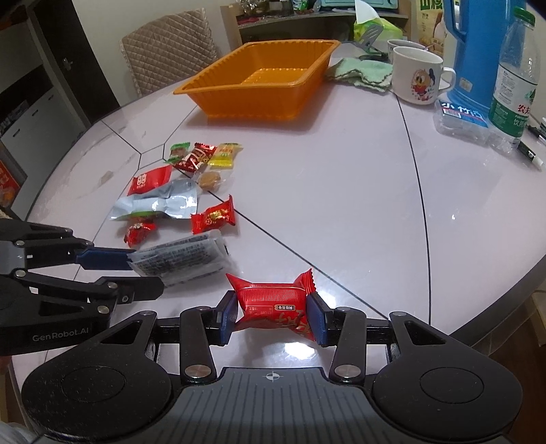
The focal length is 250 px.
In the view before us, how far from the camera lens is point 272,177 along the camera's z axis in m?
0.277

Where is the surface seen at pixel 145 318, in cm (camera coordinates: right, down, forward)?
(-4.7, 3.0, 8.2)

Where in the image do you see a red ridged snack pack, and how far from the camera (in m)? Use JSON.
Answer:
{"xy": [273, 299], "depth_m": 0.136}

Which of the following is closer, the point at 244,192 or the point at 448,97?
the point at 244,192

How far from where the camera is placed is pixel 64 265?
26.4 cm

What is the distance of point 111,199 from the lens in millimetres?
317

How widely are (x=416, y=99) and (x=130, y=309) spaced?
1.551 feet

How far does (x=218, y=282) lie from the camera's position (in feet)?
0.711

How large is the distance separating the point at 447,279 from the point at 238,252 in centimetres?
18.9

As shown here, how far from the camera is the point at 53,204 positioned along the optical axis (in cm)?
36.2

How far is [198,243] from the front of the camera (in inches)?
7.39

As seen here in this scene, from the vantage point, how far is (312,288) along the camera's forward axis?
15.2 cm

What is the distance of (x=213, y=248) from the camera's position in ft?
0.631

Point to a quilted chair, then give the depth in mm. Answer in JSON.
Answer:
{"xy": [167, 58], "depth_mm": 912}

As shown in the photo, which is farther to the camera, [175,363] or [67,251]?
[175,363]

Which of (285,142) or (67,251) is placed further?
(285,142)

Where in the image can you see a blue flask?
(478,48)

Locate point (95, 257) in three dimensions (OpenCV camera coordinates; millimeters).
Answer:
(-136, 16, 161)

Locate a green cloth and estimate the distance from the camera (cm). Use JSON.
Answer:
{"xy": [362, 73], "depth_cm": 35.2}

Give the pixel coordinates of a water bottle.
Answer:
[512, 79]

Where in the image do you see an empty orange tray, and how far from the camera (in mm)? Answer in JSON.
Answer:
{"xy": [253, 102], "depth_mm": 327}

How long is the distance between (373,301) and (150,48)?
1311mm

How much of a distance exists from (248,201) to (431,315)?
20.4 centimetres
